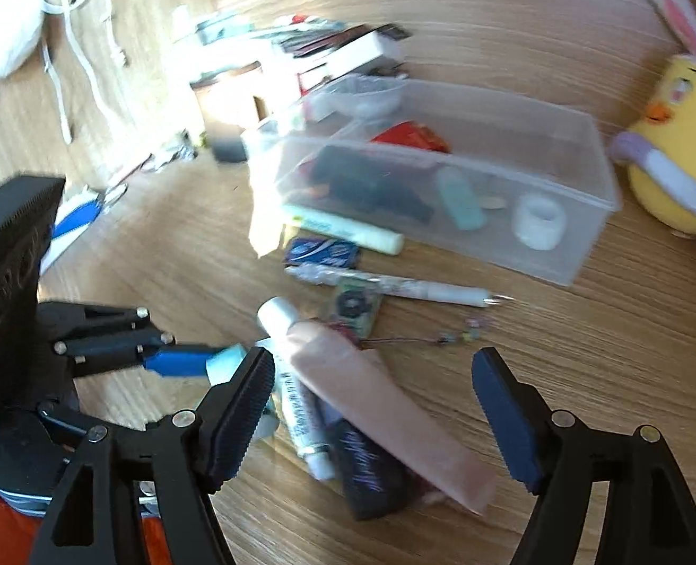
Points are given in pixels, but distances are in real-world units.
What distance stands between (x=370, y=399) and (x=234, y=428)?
0.070 meters

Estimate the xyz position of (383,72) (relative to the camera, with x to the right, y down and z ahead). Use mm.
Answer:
(40, -258, 343)

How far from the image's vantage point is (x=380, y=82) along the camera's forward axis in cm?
29.5

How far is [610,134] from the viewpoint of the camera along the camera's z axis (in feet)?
0.886

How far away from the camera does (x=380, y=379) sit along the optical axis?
14.3cm

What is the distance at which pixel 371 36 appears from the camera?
29.6cm

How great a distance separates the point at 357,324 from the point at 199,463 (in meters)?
0.127

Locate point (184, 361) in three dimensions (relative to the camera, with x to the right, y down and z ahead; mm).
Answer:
(-85, 41, 153)

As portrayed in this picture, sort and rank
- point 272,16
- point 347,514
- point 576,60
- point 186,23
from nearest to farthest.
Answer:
point 347,514 < point 576,60 < point 186,23 < point 272,16

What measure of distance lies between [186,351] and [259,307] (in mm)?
67

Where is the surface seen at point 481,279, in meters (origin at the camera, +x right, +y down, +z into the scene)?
(0.086, -0.002, 0.201)

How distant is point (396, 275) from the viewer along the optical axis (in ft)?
0.701

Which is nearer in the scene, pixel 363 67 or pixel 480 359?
pixel 480 359

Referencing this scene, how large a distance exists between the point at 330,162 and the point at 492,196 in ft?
0.352

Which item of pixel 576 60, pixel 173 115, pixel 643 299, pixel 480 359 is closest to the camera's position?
pixel 480 359

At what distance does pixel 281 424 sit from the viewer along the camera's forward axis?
15.8 centimetres

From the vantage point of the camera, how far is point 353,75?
0.993 ft

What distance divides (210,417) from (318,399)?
0.260ft

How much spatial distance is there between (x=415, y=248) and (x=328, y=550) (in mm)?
195

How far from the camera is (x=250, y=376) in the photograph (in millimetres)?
96

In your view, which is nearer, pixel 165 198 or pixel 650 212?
pixel 650 212

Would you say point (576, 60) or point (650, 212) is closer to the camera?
point (650, 212)

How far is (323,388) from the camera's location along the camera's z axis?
0.139m
